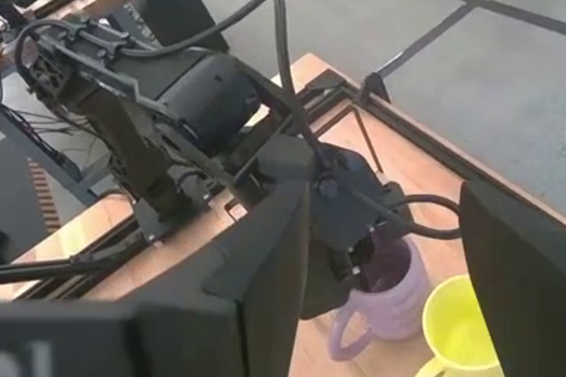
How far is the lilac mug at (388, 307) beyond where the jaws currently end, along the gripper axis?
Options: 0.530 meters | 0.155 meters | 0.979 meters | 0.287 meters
0.287 meters
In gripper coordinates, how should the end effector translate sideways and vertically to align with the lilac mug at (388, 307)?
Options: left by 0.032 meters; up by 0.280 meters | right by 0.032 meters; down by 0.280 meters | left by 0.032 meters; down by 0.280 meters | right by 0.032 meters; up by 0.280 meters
right by 0.032 meters; down by 0.280 meters
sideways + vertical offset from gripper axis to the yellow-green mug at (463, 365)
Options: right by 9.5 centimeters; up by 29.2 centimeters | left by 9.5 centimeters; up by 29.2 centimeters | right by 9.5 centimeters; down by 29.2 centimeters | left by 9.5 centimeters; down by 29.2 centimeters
right by 9.5 centimeters; down by 29.2 centimeters
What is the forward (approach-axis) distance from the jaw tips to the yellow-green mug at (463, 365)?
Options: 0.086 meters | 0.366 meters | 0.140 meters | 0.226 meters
0.226 meters
